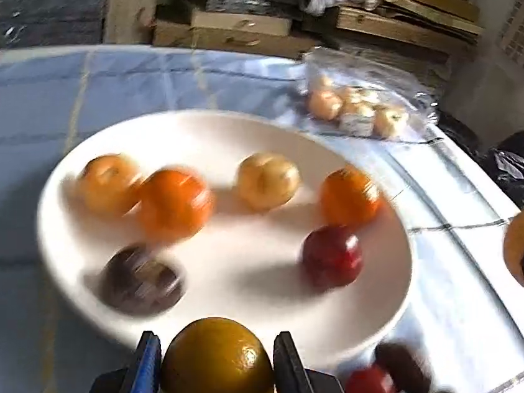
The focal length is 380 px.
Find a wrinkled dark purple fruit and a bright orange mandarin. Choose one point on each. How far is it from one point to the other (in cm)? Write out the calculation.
Wrinkled dark purple fruit: pixel (138, 283), depth ≈ 19.6 cm
Bright orange mandarin: pixel (176, 199), depth ≈ 22.8 cm
Offset in the image plane ≈ 5.0 cm
Depth offset = 22.8 − 19.6 = 3.2 cm
Straight-line distance = √(offset in the image plane² + depth offset²) = √(5.0² + 3.2²) = 5.9 cm
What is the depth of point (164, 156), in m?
0.315
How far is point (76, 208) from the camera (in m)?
0.247
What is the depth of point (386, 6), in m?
1.091
